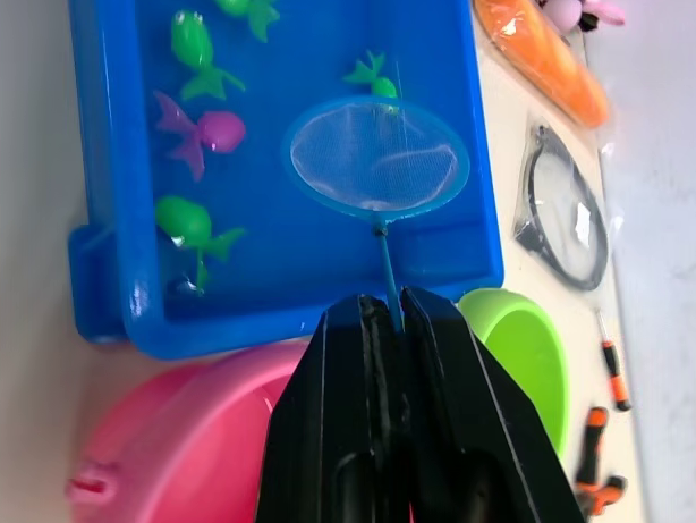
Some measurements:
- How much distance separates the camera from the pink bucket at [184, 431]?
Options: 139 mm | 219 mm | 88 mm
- 139 mm
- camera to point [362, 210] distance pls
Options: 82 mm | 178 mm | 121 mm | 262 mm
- 178 mm
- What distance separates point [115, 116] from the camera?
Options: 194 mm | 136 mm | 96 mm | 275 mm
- 136 mm
